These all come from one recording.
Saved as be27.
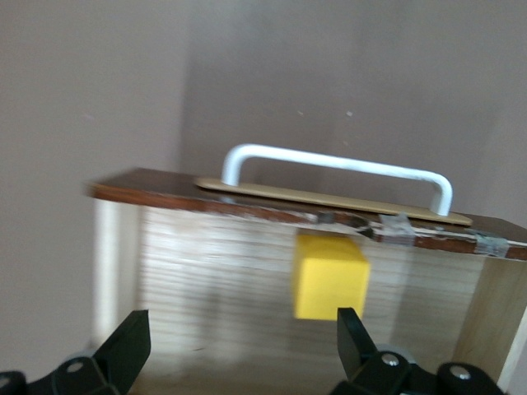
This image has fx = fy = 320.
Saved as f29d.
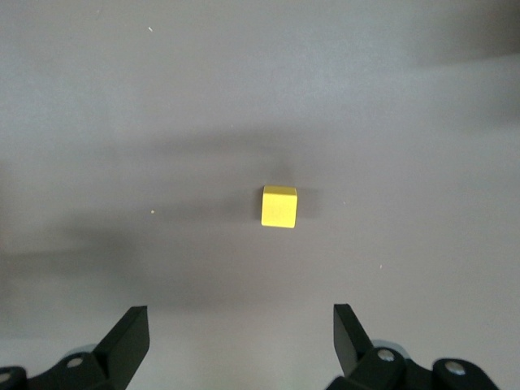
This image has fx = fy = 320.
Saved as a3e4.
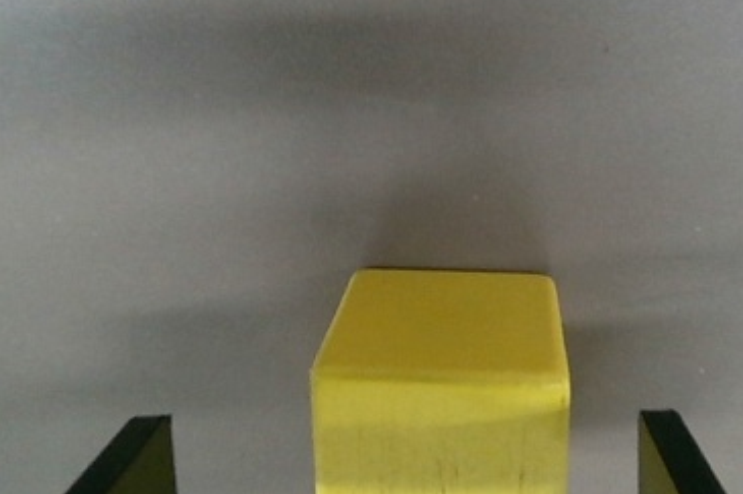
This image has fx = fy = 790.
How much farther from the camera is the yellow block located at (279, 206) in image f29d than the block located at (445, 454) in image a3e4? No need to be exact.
30 cm
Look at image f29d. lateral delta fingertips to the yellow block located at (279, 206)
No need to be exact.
4 cm right
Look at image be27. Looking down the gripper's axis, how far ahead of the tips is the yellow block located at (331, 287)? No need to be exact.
approx. 6 cm
